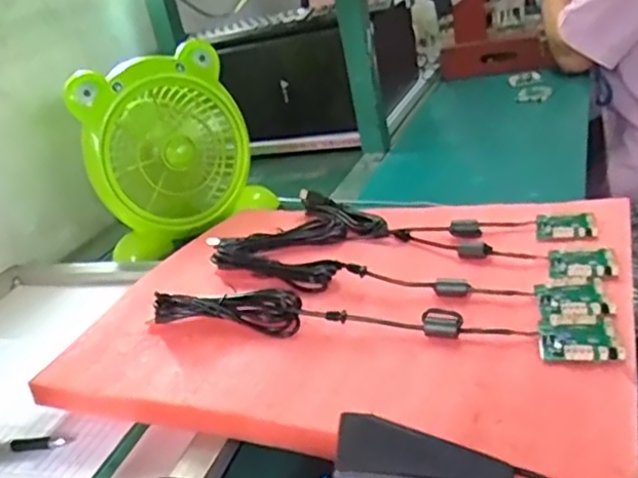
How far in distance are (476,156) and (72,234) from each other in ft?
2.276

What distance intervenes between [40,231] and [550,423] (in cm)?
85.2

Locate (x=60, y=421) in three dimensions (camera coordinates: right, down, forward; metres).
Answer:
(-0.241, 0.170, 0.617)

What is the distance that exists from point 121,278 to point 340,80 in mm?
538

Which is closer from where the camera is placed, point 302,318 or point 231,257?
point 302,318

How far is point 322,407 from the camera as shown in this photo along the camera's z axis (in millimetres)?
514

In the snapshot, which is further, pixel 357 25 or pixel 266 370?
pixel 357 25

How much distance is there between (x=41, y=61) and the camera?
1.061 metres

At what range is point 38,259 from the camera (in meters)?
1.045

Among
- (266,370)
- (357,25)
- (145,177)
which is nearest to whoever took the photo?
(266,370)

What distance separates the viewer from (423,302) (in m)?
0.634

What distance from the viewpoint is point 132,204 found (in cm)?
93.0

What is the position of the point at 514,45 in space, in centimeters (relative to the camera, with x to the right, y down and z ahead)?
(41.4, -41.1, 144.7)

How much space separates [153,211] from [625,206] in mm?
601

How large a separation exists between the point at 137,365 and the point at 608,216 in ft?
1.683

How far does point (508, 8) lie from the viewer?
58.26 inches

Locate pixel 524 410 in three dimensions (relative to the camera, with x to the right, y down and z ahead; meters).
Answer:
(0.148, 0.124, 0.493)

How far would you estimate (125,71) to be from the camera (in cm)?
94.0

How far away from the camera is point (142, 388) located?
56.2cm

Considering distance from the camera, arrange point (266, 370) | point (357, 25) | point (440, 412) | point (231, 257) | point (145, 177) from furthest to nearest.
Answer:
point (357, 25) > point (145, 177) > point (231, 257) > point (266, 370) > point (440, 412)

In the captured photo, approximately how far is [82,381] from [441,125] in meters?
0.822

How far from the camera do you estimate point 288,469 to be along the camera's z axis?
0.495 meters

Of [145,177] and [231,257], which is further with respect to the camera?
[145,177]
